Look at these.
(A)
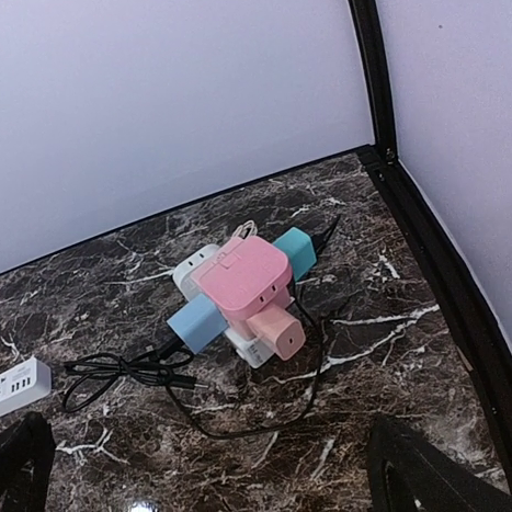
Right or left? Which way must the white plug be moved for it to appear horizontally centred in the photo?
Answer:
right
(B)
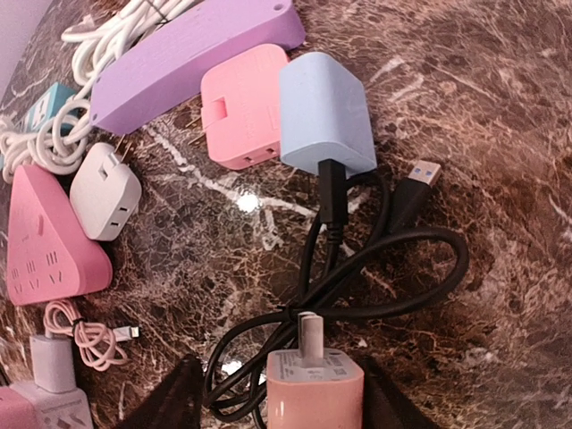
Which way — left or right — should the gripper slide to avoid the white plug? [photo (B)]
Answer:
right
